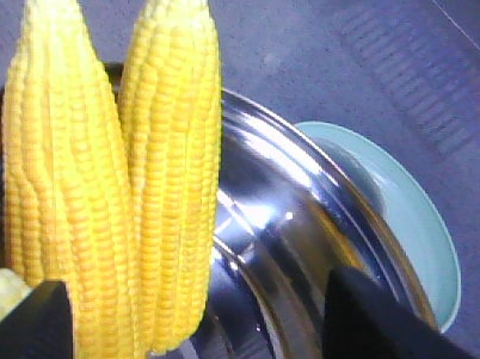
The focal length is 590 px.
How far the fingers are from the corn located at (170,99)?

around 13.8cm

